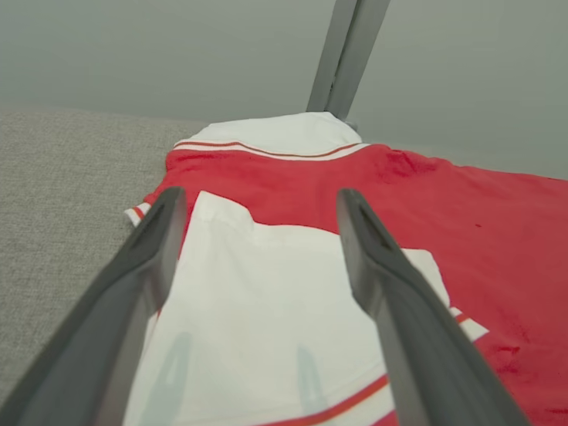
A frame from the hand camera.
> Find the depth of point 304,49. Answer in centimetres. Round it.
55
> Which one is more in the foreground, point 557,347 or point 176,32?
point 557,347
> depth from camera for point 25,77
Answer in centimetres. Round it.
50
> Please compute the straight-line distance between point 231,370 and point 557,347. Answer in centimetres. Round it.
16
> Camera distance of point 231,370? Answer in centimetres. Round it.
15
